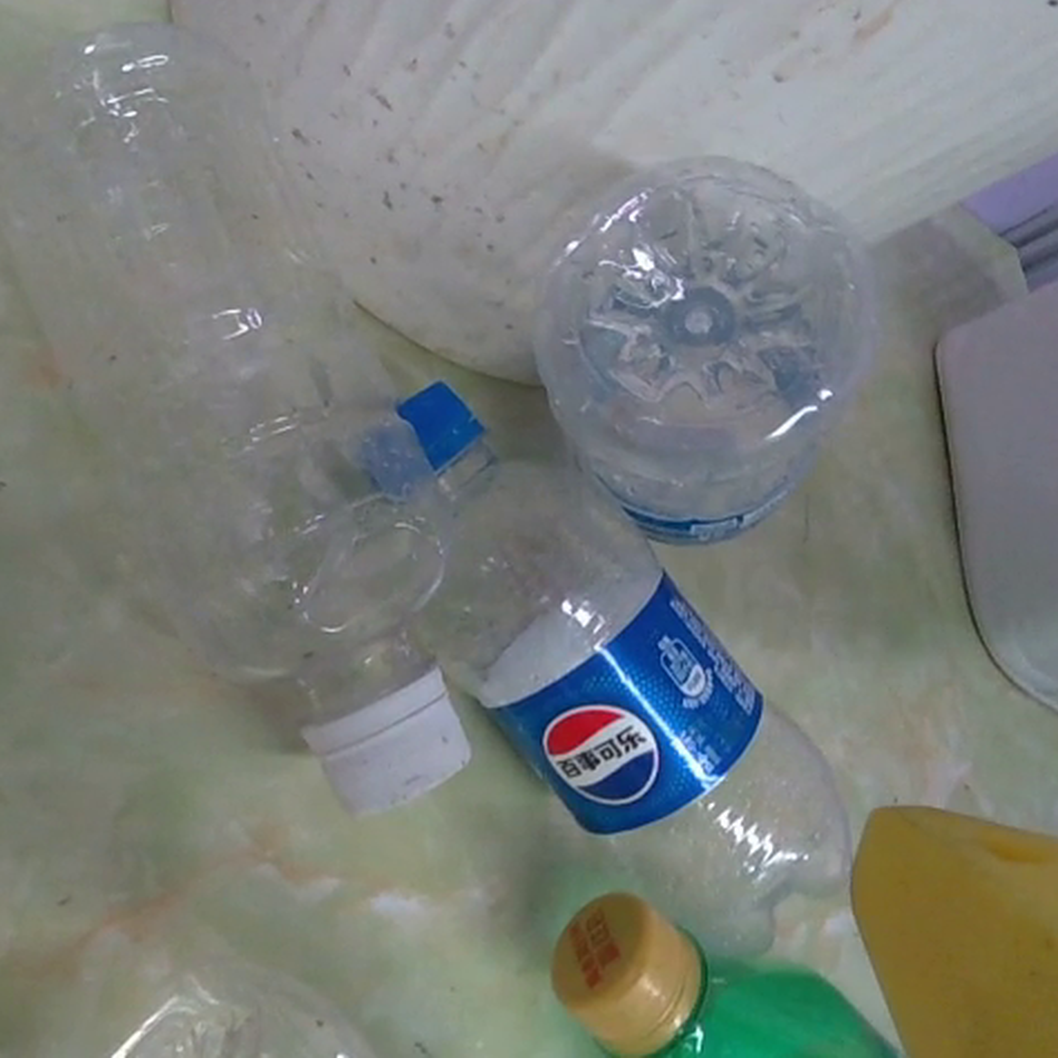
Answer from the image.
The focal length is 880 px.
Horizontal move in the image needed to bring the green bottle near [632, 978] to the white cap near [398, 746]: left.
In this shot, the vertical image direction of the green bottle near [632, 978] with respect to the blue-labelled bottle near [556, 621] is down.
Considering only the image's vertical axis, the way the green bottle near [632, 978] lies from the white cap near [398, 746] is down.
